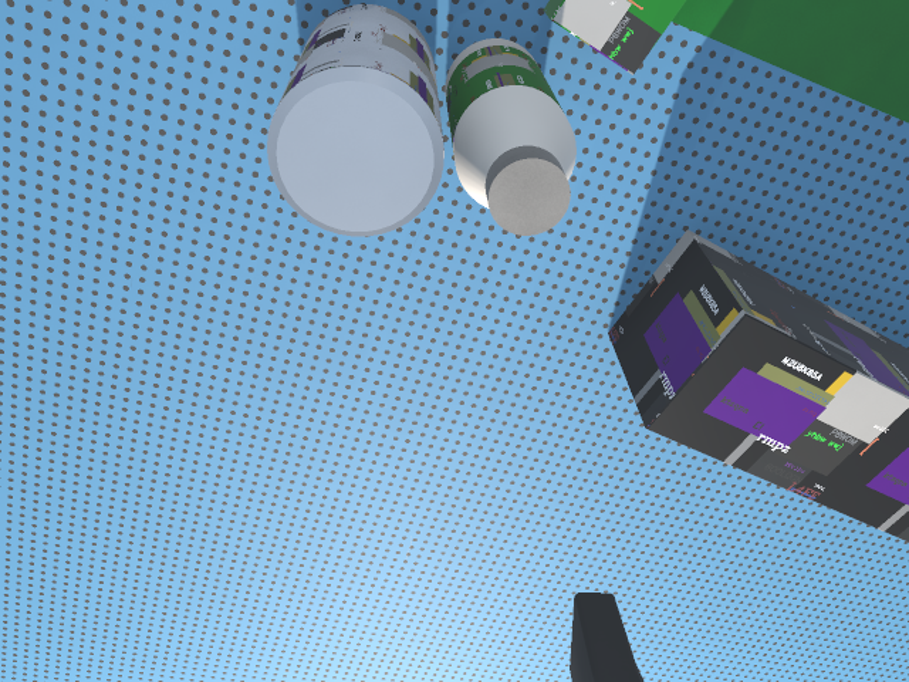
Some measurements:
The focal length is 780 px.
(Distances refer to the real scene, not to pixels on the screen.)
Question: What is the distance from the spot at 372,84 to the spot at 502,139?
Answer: 52 millimetres

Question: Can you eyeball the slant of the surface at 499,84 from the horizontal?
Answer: 90°

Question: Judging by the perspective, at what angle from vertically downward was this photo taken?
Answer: 34°

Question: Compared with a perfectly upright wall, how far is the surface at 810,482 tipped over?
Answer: 90°

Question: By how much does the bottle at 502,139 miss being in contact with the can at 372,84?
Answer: 6 millimetres

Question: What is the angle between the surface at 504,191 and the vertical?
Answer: 90°

